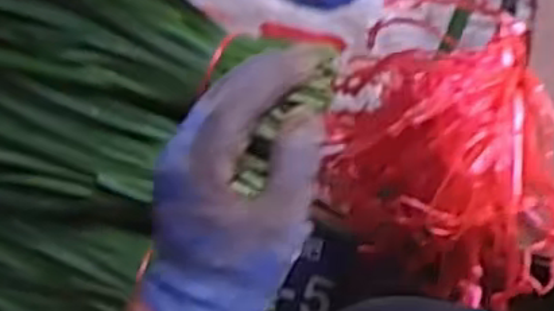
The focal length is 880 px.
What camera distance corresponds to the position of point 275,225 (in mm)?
412

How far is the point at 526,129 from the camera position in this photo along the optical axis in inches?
20.04

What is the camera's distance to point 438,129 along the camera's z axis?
1.672 ft

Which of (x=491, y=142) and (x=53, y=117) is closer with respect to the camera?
(x=491, y=142)

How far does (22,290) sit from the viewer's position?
2.690 ft

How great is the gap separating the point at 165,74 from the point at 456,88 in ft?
1.05

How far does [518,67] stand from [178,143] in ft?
0.71

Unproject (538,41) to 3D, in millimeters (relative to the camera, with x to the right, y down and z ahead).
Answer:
(153, -67, 524)

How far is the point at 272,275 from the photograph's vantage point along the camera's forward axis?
0.42 m

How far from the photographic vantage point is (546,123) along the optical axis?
0.51 m

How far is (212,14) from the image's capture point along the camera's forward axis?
809 millimetres

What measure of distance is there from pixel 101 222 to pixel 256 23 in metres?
0.23

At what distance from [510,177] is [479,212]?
2.8cm

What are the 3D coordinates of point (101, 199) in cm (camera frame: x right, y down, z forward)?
(-15.2, 3.9, 76.2)

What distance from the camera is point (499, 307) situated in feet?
1.70

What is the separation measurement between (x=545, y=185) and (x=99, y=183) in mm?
387

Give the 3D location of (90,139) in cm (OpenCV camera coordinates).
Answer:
(-15.9, -1.4, 75.1)

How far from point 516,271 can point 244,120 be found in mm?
196

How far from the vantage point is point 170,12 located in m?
0.75

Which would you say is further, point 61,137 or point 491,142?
point 61,137
